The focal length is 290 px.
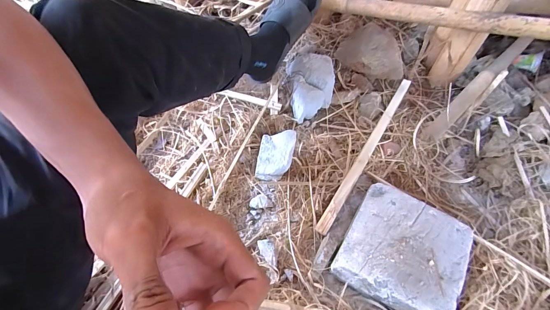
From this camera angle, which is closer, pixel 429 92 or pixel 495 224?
pixel 495 224

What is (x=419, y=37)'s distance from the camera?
3.327 ft

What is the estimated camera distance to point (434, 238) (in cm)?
53.3

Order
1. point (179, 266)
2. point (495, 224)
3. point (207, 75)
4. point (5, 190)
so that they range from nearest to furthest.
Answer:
point (179, 266) → point (5, 190) → point (207, 75) → point (495, 224)

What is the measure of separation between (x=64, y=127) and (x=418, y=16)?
781 millimetres

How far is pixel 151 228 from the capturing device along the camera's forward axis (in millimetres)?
154

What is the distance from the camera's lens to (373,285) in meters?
0.494

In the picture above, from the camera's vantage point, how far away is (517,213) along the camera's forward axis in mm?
656

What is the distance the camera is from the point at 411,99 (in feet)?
2.730

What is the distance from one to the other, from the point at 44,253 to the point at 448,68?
98.3cm

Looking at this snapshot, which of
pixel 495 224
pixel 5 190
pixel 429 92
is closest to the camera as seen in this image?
pixel 5 190

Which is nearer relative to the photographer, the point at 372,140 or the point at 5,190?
the point at 5,190

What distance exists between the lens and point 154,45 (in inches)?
14.33

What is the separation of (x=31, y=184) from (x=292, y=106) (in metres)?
0.590

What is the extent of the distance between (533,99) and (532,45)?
329 millimetres

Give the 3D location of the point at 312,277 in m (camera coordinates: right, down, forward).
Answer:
(0.069, 0.227, 0.537)

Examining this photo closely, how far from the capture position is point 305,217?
0.616 m

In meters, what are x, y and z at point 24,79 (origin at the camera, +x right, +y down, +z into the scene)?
(-0.194, -0.059, 0.224)

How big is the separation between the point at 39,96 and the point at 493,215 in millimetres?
837

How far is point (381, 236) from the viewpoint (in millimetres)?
526

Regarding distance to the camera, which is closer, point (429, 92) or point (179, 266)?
point (179, 266)

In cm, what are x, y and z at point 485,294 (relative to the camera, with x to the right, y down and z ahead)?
(36.2, 24.1, 49.7)

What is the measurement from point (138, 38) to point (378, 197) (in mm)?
489
